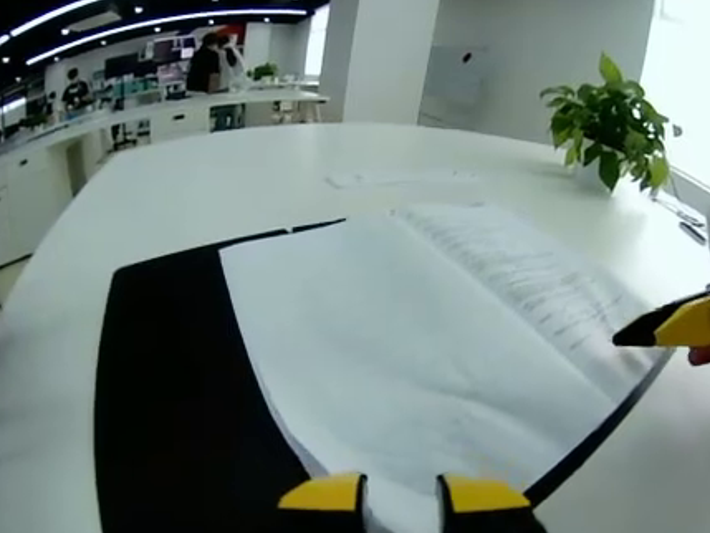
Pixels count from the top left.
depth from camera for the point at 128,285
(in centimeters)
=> Depth: 26.3 cm.
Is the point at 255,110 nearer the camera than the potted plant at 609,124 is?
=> no
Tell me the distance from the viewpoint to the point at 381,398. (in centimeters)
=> It's roughly 18.0 cm from the lens.
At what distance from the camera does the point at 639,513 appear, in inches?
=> Roughly 4.1 in.
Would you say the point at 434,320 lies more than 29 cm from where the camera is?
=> no
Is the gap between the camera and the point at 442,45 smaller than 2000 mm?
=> no
